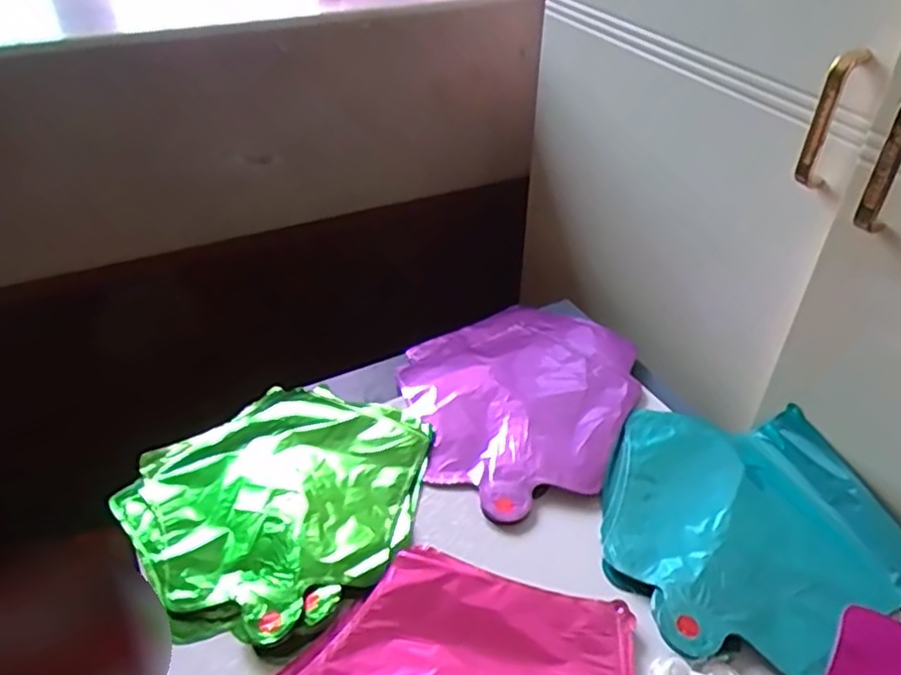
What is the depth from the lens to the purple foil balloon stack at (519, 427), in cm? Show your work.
Edges: (400, 393), (640, 393)
Actual size across the view ≈ 24.0 cm
Size in pixels = 640 - 400 = 240 px
Focal length ≈ 680 px
Distance = focal length · actual size / size in pixels = 680 · 24.0 / 240 = 68.0 cm
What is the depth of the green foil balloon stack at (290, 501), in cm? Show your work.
Edges: (143, 577), (432, 430)
Actual size across the view ≈ 27.4 cm
Size in pixels = √((432 - 143)² + (577 - 430)²) = 324 px
Distance = focal length · actual size / size in pixels = 680 · 27.4 / 324 = 57.5 cm
